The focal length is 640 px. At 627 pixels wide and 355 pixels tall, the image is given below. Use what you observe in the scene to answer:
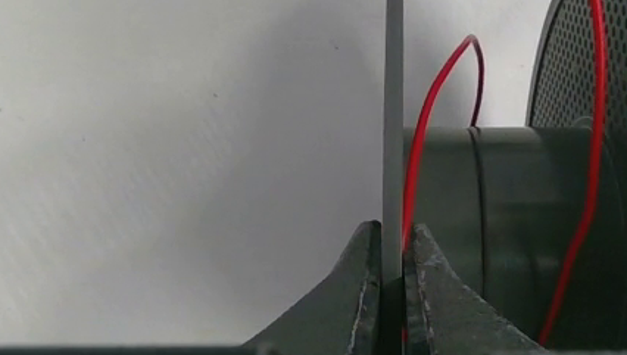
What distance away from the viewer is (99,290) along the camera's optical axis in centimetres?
28.7

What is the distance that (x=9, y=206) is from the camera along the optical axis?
0.922ft

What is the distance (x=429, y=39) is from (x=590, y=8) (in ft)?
0.458

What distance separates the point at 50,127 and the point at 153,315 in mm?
91

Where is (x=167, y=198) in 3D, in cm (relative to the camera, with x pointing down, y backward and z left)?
(0.9, -29.1, 6.2)

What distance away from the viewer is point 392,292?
10.3 cm

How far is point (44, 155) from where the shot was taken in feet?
0.928

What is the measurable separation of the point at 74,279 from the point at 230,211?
0.069m

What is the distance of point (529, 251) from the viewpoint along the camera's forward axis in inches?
6.44

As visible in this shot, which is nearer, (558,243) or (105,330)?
(558,243)

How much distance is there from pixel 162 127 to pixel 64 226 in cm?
5.7

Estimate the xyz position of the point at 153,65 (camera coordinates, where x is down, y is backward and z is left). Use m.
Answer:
(-0.049, -0.289, 0.068)

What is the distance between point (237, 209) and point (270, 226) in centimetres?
1.6

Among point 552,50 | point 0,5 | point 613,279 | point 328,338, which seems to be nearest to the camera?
point 328,338

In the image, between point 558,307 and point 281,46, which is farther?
point 281,46

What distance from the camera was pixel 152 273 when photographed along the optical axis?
0.954 ft

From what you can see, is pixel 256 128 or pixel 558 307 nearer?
pixel 558 307

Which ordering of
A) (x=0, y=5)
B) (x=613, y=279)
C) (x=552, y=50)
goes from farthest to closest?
(x=0, y=5) → (x=552, y=50) → (x=613, y=279)

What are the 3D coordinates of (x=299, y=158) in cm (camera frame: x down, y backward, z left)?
(-0.9, -30.1, 0.5)

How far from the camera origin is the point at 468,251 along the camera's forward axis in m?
0.165

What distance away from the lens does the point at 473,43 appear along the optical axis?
0.314 m

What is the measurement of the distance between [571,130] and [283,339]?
0.135m

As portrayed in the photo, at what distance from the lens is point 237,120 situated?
29.6 centimetres
